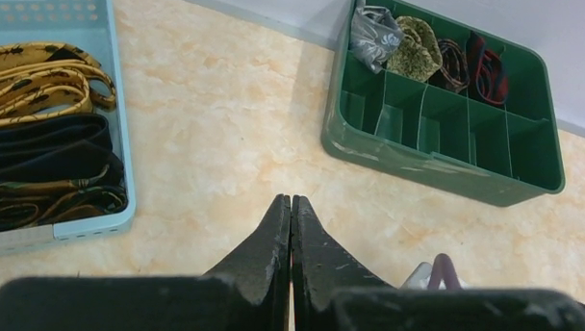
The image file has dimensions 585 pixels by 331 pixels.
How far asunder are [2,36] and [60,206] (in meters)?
0.249

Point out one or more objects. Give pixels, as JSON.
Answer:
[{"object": "blue basket", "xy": [116, 115]}]

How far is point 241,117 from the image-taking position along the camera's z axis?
20.48 inches

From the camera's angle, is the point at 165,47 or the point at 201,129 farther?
the point at 165,47

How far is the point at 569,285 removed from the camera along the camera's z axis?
55.1 centimetres

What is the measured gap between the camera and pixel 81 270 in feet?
1.319

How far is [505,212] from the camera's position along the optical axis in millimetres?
573

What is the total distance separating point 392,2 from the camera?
1.856ft

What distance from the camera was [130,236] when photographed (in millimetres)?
428

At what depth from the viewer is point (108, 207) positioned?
38.1 cm

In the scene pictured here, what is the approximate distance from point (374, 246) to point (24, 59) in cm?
43.6

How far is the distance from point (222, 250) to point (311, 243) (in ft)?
1.188

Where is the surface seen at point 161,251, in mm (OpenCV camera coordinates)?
(-135, 88, 429)

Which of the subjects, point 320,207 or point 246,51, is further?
point 246,51

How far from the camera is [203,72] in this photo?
53.2 cm

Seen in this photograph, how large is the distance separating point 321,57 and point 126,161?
33.3 centimetres

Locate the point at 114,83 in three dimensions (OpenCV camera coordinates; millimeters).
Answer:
(-178, -83, 412)

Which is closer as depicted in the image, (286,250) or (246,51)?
(286,250)
